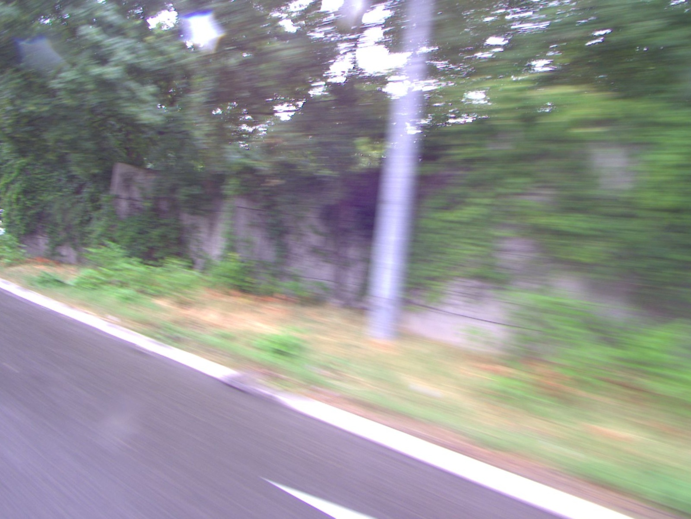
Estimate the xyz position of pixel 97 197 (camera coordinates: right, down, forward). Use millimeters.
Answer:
(-8576, -2037, 15336)

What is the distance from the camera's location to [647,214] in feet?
17.9

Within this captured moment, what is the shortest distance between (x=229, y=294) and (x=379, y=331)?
180 inches

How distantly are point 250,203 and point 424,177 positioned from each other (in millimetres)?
5057

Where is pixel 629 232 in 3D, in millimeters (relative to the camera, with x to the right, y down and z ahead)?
(3757, -343, 5443)

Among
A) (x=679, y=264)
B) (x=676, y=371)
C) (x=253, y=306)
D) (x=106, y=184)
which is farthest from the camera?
(x=106, y=184)

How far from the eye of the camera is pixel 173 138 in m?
13.1

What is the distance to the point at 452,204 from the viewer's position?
6887 millimetres

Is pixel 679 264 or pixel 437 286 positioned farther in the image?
pixel 437 286

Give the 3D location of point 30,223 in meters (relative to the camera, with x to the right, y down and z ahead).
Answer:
(-10.77, -1.16, 15.23)

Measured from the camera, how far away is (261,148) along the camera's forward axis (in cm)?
656

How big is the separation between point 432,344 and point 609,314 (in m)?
2.47

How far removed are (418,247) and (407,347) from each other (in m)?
2.10

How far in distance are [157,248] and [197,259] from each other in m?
1.14

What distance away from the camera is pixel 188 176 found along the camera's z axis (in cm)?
1210

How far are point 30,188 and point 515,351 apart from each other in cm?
1642

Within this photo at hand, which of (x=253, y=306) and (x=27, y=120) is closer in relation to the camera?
(x=253, y=306)

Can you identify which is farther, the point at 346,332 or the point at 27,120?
the point at 27,120

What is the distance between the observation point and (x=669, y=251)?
17.7 feet

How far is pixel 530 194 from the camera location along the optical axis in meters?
6.05

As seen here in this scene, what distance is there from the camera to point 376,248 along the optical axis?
8.52m

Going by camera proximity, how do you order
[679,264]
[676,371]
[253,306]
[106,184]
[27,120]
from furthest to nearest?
[106,184] → [27,120] → [253,306] → [679,264] → [676,371]

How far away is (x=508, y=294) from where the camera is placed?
5637 mm
